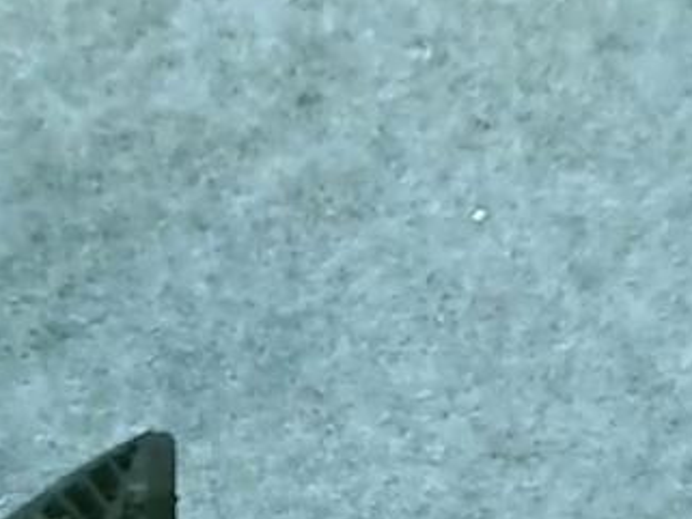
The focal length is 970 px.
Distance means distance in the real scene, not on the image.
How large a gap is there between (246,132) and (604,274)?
6.4cm

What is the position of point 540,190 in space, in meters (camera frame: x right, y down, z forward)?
(0.032, -0.011, 0.165)

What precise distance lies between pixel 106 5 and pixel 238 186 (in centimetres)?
3.5

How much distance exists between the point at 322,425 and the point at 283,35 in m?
0.064

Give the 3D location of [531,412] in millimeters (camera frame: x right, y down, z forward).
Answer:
(31, 26, 168)

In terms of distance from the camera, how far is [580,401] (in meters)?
0.170

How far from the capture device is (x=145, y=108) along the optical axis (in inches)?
6.01

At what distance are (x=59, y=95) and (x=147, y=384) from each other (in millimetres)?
49

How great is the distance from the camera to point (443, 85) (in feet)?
0.525

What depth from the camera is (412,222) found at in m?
0.162

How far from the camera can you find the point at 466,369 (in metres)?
0.166

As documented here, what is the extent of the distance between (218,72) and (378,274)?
4.2 centimetres

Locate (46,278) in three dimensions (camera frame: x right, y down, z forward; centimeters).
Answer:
(-4.9, 0.3, 15.4)

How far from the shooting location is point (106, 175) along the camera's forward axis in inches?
6.03

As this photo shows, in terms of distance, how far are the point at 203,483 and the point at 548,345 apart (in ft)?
0.206

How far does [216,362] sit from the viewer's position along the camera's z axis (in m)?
0.160

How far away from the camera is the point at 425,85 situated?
159 millimetres

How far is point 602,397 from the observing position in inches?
6.71
